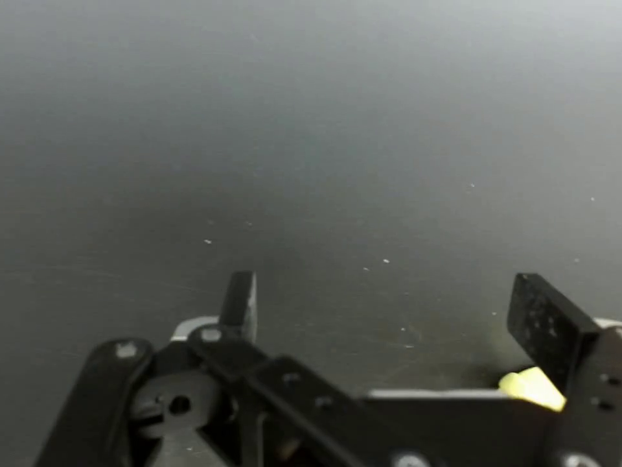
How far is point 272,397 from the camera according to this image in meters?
0.087

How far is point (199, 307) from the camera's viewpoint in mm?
315

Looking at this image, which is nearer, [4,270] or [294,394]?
[294,394]

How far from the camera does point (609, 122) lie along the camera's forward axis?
1.028 feet

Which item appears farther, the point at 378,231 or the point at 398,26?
the point at 378,231

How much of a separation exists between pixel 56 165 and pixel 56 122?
0.080 ft

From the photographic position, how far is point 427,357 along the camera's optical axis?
1.200ft

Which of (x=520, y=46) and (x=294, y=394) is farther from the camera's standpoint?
(x=520, y=46)

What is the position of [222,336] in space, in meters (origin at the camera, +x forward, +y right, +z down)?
(0.115, -0.022, 0.025)

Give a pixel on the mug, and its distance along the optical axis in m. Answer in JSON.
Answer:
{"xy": [532, 387], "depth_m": 0.367}

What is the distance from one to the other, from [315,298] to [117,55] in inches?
7.52

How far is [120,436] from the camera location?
0.272ft

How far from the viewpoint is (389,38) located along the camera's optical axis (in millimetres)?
271

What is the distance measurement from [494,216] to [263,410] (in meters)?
0.274

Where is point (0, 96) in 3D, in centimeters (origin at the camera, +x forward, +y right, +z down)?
(24.7, -16.4, -7.3)

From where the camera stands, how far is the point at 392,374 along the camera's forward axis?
366 millimetres

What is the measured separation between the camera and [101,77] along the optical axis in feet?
0.828

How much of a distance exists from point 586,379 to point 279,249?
22.7 cm
